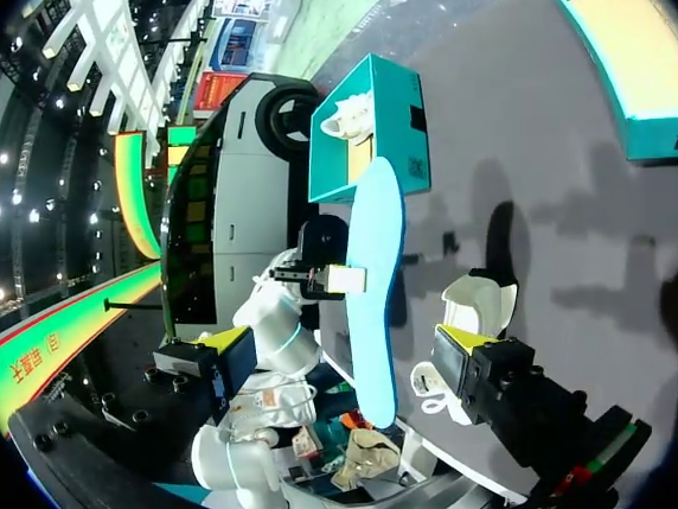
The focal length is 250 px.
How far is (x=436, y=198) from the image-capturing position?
1.566 feet

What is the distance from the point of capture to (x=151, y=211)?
17.213ft

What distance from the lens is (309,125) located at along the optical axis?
8.667 ft

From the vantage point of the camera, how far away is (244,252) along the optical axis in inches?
98.15

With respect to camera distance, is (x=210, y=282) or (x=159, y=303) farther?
(x=159, y=303)

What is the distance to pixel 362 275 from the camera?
0.718 feet

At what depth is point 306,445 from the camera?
80.50 inches

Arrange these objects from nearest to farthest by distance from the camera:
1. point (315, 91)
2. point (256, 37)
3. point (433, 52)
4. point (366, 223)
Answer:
point (366, 223)
point (433, 52)
point (315, 91)
point (256, 37)

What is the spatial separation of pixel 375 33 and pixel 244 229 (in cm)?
254.3

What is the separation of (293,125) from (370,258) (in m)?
2.895

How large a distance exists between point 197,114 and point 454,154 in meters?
7.540

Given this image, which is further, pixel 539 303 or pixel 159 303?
pixel 159 303

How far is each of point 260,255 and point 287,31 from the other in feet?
18.437

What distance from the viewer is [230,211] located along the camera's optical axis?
238.9cm

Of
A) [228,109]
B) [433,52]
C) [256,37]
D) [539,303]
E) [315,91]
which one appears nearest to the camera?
[539,303]

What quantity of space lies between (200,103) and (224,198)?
219.24 inches

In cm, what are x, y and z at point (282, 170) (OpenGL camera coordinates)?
(-62.9, 92.7, -263.1)

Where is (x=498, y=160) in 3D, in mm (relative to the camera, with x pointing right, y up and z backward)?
(265, 152, -336)

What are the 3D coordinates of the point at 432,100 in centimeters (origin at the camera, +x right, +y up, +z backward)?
(20.3, 33.4, -44.7)

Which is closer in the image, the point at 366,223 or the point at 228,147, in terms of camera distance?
the point at 366,223

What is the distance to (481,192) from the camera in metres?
0.377

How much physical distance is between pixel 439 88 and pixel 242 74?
7.942 m

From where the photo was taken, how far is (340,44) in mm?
2439
